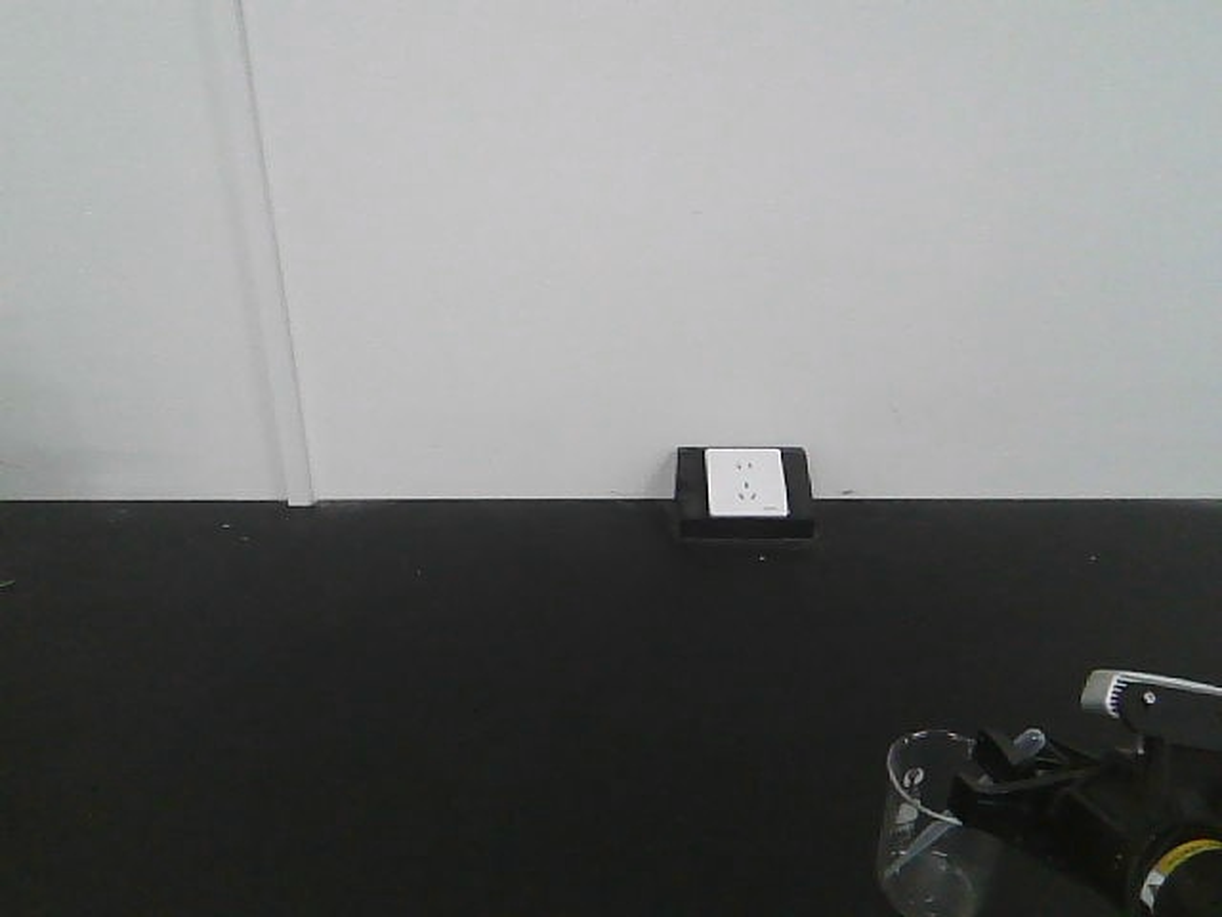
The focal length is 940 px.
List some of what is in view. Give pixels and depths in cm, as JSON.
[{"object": "black socket mounting box", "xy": [720, 491], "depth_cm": 102.5}]
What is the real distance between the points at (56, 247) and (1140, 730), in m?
1.038
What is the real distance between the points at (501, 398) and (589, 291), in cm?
15.7
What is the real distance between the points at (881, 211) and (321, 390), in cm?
63.1
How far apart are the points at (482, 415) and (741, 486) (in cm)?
30.1
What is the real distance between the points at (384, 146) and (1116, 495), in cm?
90.7
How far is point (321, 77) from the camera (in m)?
0.917
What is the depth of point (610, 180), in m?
0.951
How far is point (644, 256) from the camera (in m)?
0.988
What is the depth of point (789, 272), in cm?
99.4
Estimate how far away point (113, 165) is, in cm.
94.0
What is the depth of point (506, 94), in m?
0.921
